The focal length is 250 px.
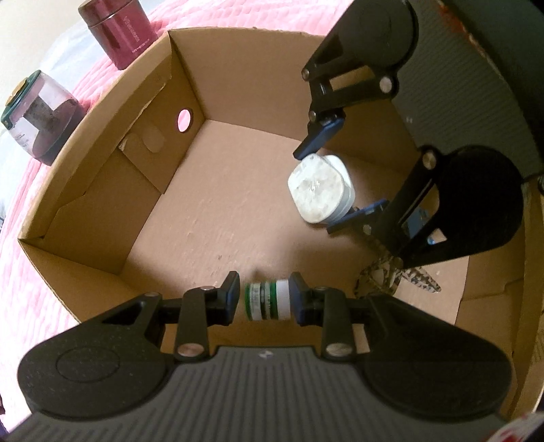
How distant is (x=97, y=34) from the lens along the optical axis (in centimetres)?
31.4

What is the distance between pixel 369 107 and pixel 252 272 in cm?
16.7

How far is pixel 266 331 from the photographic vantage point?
195 mm

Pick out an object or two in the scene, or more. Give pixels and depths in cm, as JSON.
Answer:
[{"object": "cardboard box", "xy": [102, 190], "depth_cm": 17.5}, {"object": "small green-and-white bottle", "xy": [268, 301], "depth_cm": 14.5}]

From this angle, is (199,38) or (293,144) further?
(293,144)

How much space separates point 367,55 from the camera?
9.7 centimetres

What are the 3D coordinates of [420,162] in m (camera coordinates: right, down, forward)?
(0.069, -0.024, 0.097)

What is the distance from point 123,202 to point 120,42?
1.269ft

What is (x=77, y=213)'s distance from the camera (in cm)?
15.6

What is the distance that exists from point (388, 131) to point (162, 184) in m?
0.221

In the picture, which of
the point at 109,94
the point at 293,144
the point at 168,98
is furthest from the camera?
the point at 293,144

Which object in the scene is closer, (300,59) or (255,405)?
(255,405)

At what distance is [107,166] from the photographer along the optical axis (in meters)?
0.172

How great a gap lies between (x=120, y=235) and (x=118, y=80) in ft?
0.456

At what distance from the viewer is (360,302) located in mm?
96

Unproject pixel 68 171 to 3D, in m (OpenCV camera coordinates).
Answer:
(-0.138, -0.031, 0.137)

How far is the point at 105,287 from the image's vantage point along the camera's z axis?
0.164m

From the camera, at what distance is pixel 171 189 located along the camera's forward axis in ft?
0.838
